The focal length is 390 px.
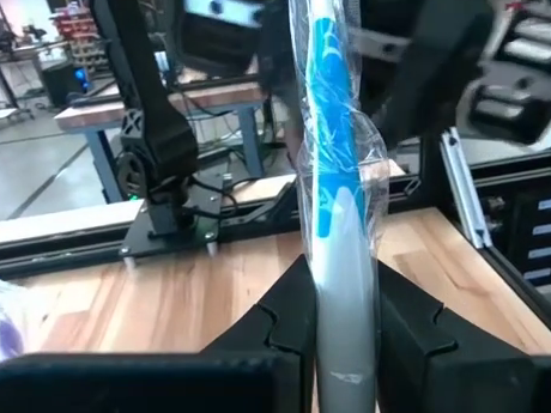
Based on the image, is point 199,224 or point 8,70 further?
point 8,70

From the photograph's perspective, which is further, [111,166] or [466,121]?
[111,166]

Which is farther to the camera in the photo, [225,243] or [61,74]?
[61,74]

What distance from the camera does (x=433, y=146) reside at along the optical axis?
47.8 cm

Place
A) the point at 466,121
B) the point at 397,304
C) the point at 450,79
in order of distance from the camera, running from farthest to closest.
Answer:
the point at 466,121, the point at 450,79, the point at 397,304

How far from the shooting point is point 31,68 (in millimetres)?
4705

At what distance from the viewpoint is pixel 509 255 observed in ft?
1.80

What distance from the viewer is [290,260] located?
46.7 cm

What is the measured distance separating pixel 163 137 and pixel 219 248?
0.514 feet

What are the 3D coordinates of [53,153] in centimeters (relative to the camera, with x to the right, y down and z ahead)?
(-211.9, -50.2, 385.8)

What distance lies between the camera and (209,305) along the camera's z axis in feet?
1.38

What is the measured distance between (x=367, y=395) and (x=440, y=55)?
0.388 ft

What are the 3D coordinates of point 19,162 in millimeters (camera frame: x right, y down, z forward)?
(-2389, -413, 3793)

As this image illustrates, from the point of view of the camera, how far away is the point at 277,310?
0.238ft

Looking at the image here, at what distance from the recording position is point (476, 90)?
17.9cm

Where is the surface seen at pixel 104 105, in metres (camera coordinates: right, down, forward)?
(-0.631, -0.373, 1.488)

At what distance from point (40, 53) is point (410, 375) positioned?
5658mm

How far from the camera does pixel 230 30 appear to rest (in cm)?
17.8

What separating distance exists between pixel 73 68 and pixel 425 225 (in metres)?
5.35

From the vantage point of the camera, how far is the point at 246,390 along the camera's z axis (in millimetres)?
35

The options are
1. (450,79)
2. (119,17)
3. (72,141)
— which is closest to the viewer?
(450,79)

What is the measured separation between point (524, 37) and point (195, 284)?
0.39 metres

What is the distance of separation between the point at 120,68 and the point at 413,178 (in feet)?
1.30
